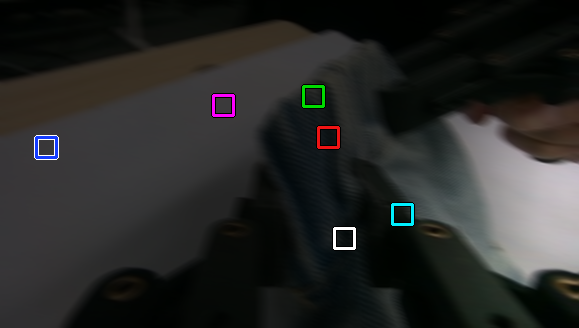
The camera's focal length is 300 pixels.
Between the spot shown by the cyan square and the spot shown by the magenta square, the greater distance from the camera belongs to the spot shown by the magenta square.
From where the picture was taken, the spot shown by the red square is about 3.6 inches away.
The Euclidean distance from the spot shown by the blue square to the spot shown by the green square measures 8.5 inches.
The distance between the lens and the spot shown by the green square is 3.5 inches.
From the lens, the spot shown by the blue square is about 8.2 inches away.
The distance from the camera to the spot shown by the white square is 3.6 inches.
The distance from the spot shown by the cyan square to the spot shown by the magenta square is 9.6 inches.
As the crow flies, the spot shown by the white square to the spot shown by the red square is 1.2 inches.
